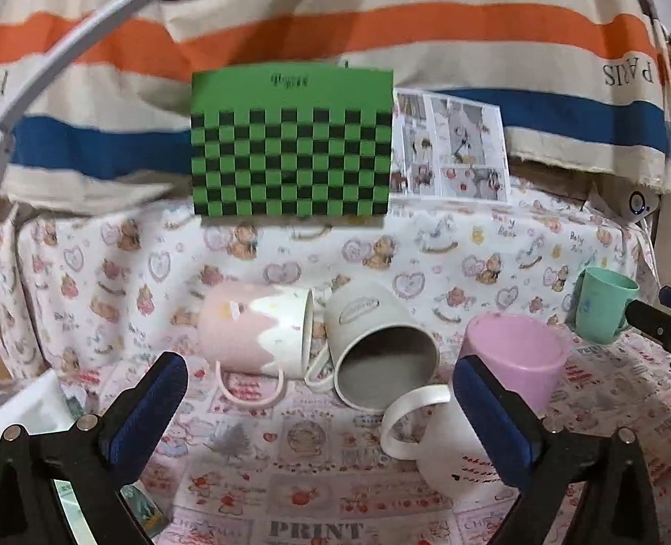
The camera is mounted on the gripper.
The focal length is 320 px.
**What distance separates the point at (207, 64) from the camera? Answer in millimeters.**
265

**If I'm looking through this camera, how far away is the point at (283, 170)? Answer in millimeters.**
249

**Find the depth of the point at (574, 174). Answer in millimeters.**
440

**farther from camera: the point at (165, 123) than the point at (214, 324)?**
Yes

